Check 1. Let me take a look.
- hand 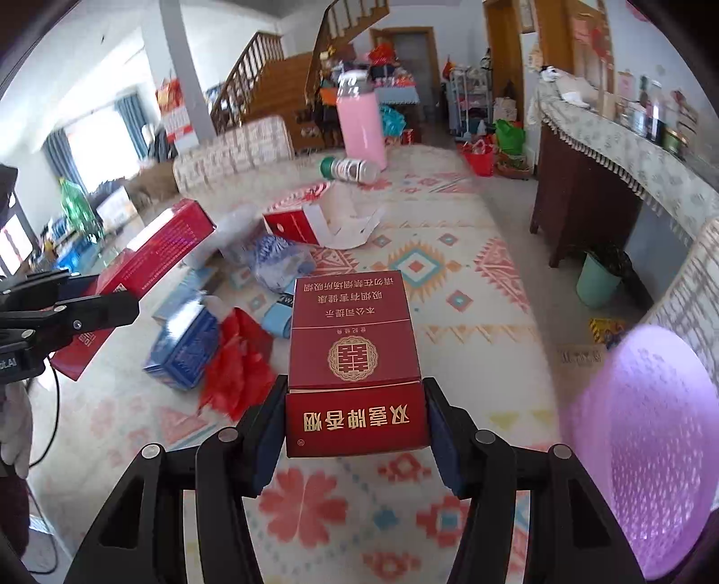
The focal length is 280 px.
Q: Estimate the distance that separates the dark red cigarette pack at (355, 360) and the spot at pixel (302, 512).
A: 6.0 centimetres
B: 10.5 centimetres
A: B
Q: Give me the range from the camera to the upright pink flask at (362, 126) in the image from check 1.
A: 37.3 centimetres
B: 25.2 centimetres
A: A
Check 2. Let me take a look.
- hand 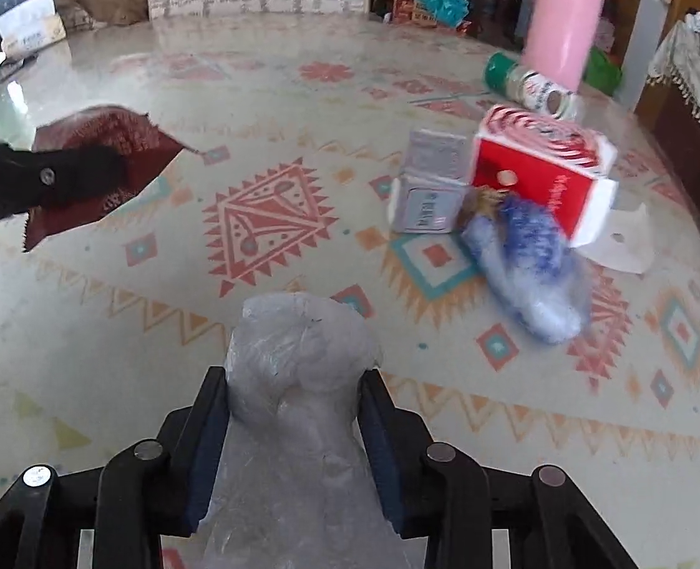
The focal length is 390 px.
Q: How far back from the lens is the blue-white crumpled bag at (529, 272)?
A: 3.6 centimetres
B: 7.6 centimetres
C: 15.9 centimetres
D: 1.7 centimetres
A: C
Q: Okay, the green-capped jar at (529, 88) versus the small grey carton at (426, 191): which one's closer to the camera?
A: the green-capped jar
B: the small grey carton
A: B
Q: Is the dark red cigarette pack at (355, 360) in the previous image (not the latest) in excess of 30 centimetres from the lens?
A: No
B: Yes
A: A
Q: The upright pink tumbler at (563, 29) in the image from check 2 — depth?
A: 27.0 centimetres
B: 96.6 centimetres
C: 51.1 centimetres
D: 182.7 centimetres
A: A
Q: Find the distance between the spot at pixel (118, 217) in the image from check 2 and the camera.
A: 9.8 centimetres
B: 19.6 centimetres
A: B
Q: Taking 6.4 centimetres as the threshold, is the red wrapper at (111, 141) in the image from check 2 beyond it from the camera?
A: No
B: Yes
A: B
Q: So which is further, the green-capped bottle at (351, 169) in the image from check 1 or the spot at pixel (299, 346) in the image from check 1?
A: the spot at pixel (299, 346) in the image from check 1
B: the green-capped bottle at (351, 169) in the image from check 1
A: B
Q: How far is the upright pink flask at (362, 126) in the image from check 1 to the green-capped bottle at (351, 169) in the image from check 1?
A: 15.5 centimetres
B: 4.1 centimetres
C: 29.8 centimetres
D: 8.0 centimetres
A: D
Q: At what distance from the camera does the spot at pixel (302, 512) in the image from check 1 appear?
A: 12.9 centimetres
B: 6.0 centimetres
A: A
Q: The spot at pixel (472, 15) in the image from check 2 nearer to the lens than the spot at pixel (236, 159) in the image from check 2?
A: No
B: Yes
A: A
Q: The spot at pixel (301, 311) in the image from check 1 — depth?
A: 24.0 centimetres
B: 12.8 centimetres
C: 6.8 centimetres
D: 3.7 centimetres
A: B
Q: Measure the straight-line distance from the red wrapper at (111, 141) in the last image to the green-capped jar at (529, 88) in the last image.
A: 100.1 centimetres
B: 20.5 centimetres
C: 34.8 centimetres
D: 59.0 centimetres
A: C
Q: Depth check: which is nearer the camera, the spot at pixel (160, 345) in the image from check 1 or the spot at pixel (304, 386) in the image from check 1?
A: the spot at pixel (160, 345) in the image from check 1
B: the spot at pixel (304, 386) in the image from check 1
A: B
